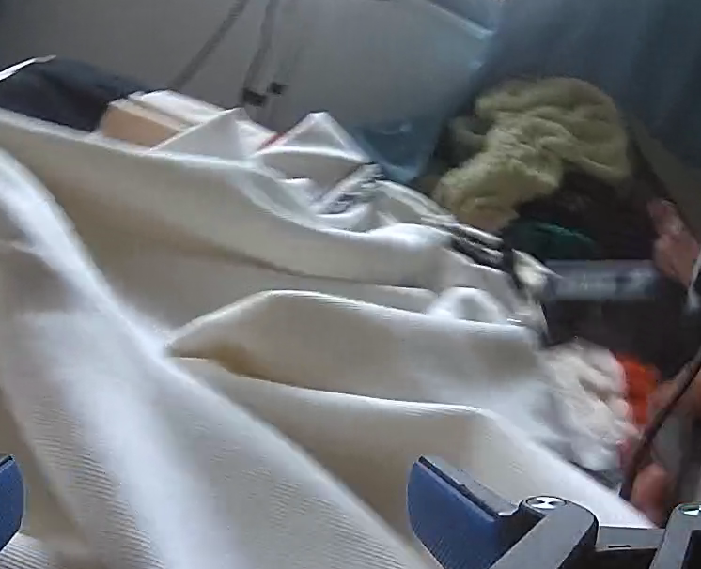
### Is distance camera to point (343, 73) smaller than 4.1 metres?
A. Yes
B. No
A.

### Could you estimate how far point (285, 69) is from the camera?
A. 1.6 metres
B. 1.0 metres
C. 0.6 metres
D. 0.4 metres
A.

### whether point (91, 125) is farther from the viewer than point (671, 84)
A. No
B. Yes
A.

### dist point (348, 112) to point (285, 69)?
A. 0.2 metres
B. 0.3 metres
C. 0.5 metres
A.

